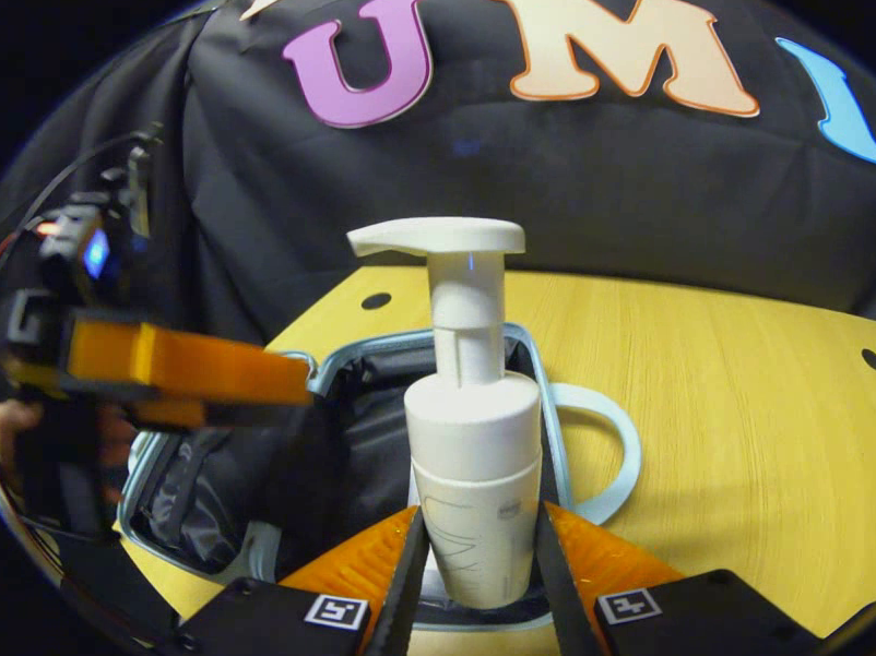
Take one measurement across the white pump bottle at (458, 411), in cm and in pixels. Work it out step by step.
Physical size ≈ 4.2 cm
Edge pixels: (406, 424), (541, 391)
Size in the image = √((541 − 406)² + (424 − 391)²) = 139 px
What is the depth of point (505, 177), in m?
0.477
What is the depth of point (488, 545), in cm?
11.1
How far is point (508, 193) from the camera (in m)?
0.499
